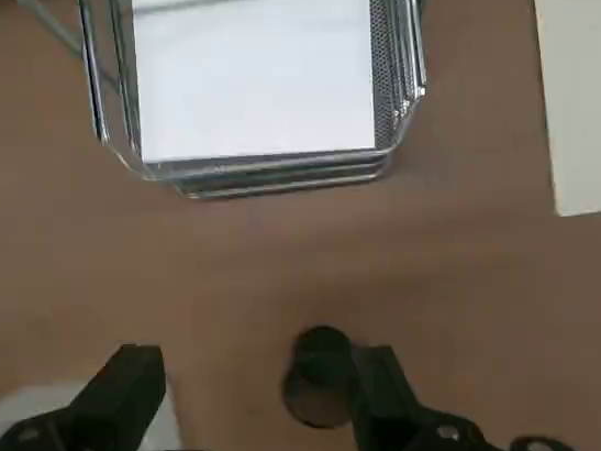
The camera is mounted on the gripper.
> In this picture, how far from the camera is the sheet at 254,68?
37.5 cm
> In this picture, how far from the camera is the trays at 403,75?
35.4 cm
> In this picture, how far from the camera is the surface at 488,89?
51.5 cm
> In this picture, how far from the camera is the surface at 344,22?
36.7 cm
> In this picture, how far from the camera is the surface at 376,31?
36.7 cm
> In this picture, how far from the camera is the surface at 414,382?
56.0 cm
